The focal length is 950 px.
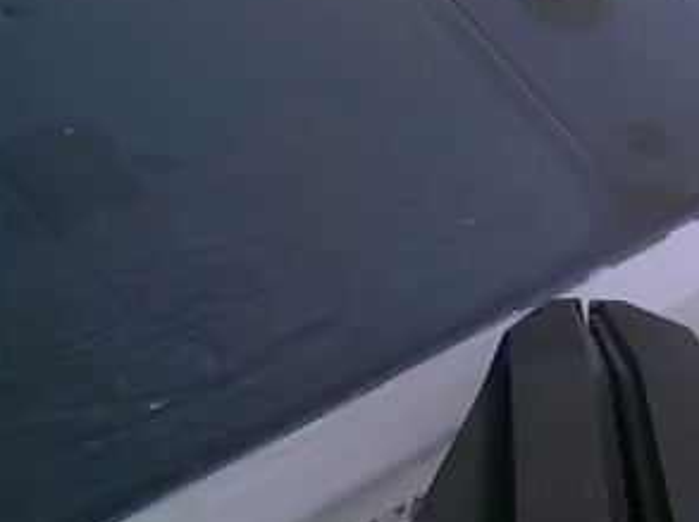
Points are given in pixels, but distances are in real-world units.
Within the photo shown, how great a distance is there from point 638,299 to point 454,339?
0.025 metres

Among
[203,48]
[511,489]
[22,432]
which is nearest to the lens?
[511,489]

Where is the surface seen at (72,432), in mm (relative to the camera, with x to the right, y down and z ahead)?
(-25, 16, 90)

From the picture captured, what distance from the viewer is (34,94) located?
0.112m

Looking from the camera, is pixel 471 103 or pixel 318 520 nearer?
pixel 318 520

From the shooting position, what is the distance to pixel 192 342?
96 mm

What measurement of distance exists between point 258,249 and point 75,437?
27mm

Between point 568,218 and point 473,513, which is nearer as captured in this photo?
point 473,513

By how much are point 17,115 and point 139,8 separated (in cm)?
2.2

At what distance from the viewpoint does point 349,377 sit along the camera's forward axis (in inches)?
3.78

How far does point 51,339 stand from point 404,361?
3.4cm

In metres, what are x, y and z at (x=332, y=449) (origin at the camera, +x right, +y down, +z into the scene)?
(-0.001, 0.018, 0.093)

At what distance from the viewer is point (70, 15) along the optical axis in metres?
0.121

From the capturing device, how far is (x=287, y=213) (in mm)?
106

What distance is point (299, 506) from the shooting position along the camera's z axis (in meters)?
0.090

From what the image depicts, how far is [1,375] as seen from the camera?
9.2 centimetres

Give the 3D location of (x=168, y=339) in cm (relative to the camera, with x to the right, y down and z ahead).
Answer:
(-1.7, 0.8, 9.6)

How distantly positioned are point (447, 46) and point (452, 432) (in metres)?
0.056

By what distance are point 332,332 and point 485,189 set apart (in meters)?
0.028

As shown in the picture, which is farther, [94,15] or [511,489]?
[94,15]

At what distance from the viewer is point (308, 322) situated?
0.098 m

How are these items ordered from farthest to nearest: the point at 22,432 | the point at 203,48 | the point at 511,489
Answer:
the point at 203,48 → the point at 22,432 → the point at 511,489

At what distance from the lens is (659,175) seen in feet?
0.390
